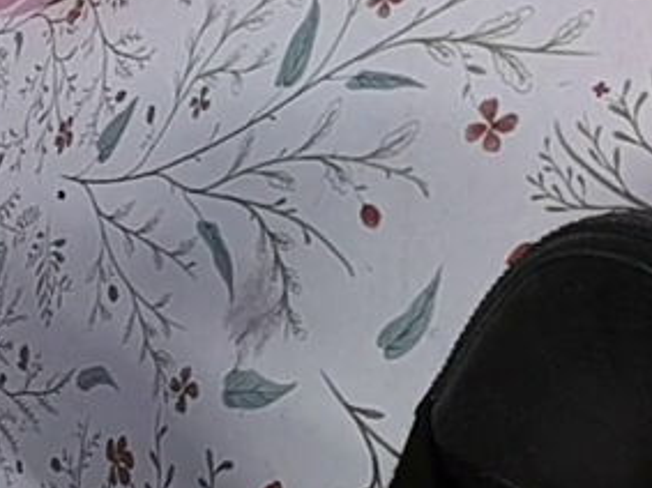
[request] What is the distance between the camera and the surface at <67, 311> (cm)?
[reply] 32.1
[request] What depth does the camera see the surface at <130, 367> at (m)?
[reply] 0.279
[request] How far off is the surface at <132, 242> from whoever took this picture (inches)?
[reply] 11.6
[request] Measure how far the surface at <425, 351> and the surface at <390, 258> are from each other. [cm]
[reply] 2.8
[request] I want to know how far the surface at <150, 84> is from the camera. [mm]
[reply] 313
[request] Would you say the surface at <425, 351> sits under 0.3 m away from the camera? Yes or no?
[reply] Yes.
